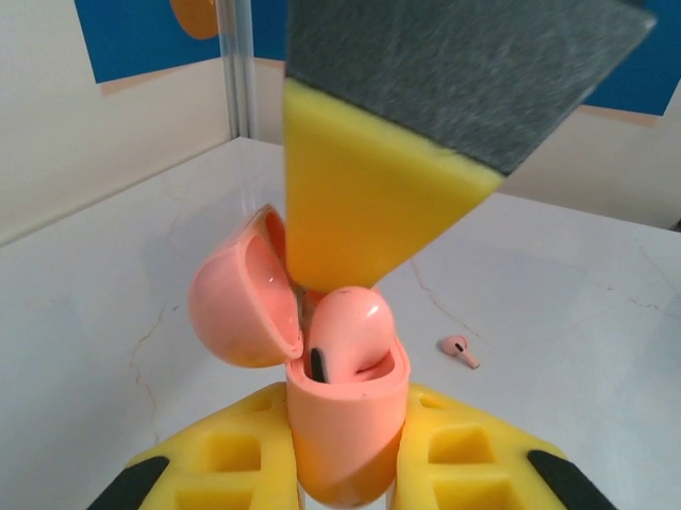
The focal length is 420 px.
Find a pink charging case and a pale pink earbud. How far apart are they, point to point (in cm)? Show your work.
Pink charging case: pixel (346, 424), depth ~ 6.6 cm
Pale pink earbud: pixel (353, 334), depth ~ 7.0 cm
Difference across the image ~ 1.4 cm
Depth difference = 7.0 - 6.6 = 0.4 cm
Total distance = sqrt(difference across the image**2 + depth difference**2) = sqrt(1.4**2 + 0.4**2) = 1.5 cm
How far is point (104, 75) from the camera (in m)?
0.529
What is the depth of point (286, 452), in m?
0.066
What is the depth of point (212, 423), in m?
0.074
